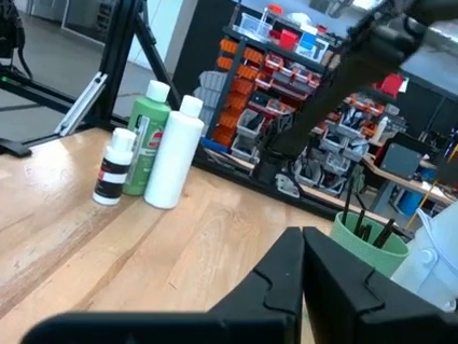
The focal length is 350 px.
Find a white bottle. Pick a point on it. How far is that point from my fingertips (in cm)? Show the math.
Where the fingertips would meet: pixel (299, 241), depth: about 10.9 cm
White bottle: pixel (179, 145), depth: about 47.9 cm
Ahead = object depth - fingertip depth = 47.9 - 10.9 = 37.0 cm
Right of the fingertips: about -12.8 cm
Down from the fingertips: about -6.8 cm
Total distance = sqrt(ahead^2 + right^2 + down^2) = sqrt(37.0^2 + (-12.8)^2 + (-6.8)^2) = 39.7 cm
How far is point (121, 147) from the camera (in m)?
0.433
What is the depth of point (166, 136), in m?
0.479
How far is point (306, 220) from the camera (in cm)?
69.2
